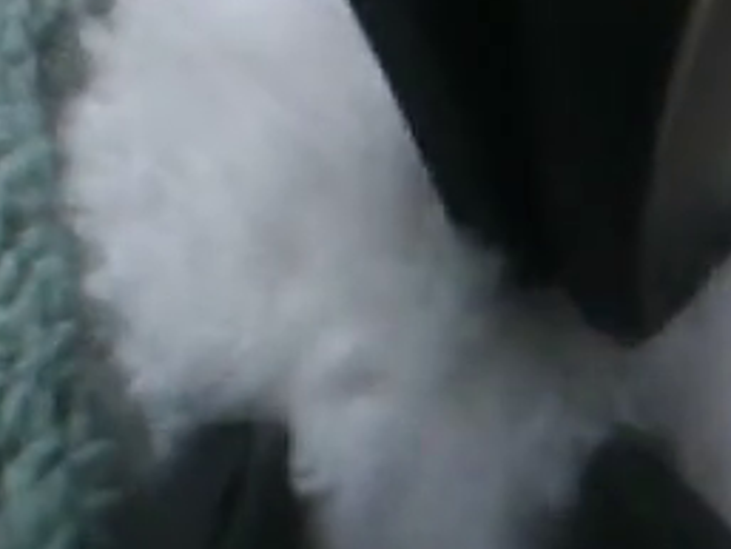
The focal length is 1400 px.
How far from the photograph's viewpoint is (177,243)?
118 mm

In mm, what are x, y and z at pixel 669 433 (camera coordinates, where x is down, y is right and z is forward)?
(13, 26, 117)

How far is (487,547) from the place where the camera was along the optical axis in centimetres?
11.4

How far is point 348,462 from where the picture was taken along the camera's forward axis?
113 mm

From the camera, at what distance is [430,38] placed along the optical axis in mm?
83

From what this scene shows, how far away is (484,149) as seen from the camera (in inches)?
3.77

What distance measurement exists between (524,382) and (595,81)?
39mm

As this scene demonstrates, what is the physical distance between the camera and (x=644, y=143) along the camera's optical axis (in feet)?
0.274

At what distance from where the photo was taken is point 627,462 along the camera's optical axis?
0.111 metres

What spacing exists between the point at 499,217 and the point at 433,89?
0.76 inches

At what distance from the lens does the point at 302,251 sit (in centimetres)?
11.6

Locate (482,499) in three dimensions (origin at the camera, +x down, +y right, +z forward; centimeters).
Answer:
(1.8, 0.9, 11.3)

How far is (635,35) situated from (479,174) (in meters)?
0.027

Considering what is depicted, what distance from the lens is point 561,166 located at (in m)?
0.091

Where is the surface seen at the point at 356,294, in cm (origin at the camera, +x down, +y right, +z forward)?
(0.2, -0.1, 11.4)
